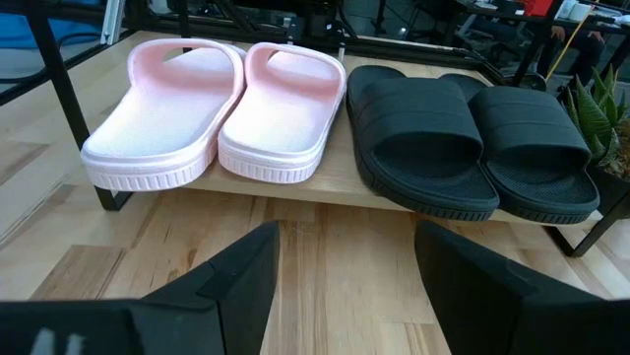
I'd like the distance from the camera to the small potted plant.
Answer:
Around 283 mm.
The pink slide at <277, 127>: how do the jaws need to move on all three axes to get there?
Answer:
Left 47 mm / up 3 mm / forward 160 mm.
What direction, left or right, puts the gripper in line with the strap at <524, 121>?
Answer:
Right.
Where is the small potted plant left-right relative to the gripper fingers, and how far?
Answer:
Right 237 mm.
